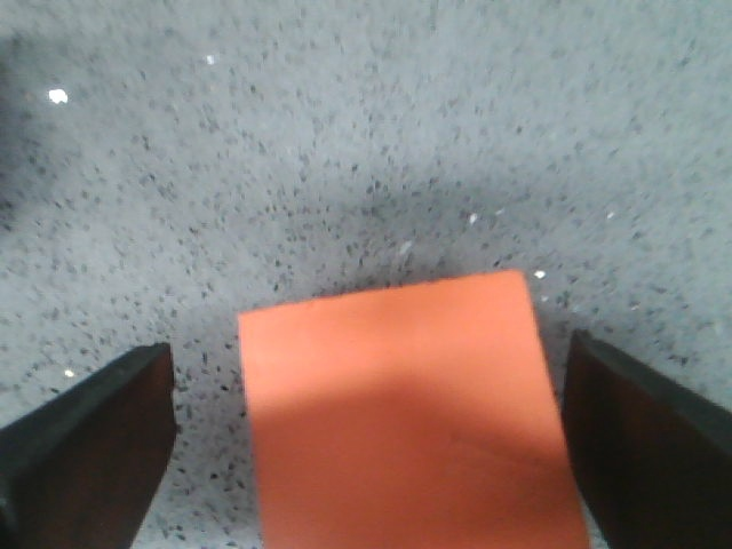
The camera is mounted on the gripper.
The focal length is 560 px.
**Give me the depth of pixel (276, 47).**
19.8 centimetres

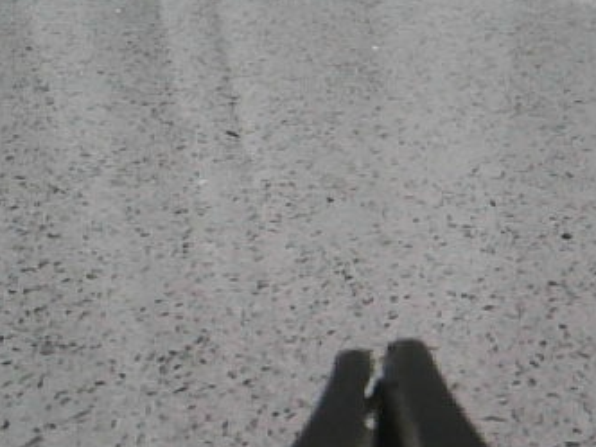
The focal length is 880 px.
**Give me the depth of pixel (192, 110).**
33.9 centimetres

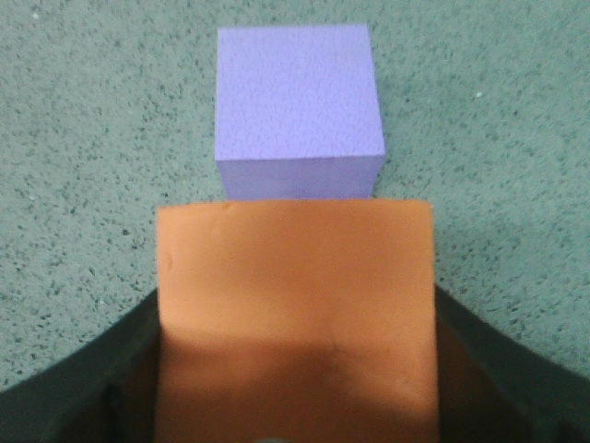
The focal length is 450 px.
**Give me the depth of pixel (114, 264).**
20.2 centimetres

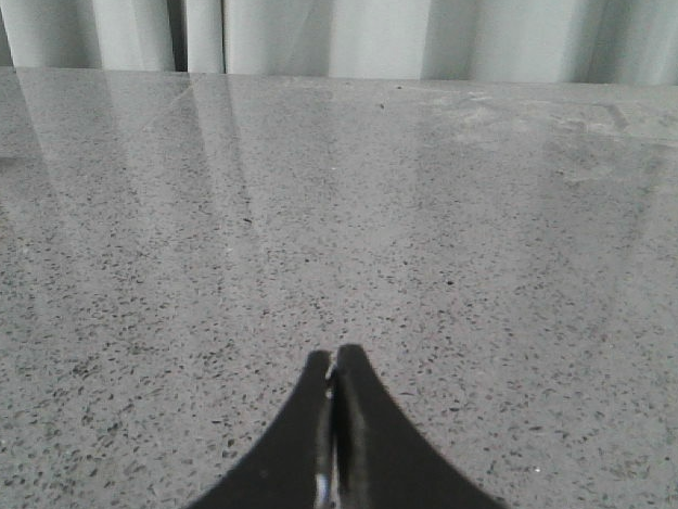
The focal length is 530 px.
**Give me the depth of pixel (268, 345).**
22.5 centimetres

